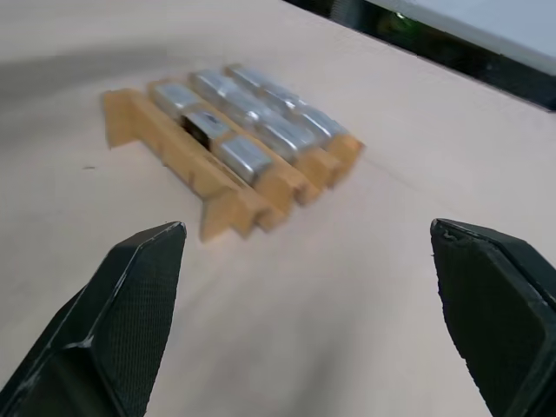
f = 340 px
distance from camera to point column 473, row 367, in centimetres?
Answer:
7.6 centimetres
Compute the norm of the vector from point column 229, row 201 to the tray @ column 222, row 209. Give it in centimetres.
Answer:
0.8 centimetres
In terms of depth, which comes first from the camera: point column 316, row 116 or the tray @ column 222, row 209?
Answer:
the tray @ column 222, row 209
What depth does the camera see point column 212, row 188 at, in centimetres?
Answer:
26.9 centimetres
Is the separation between point column 195, row 132 and the camera under 10 centimetres?
Answer:
no
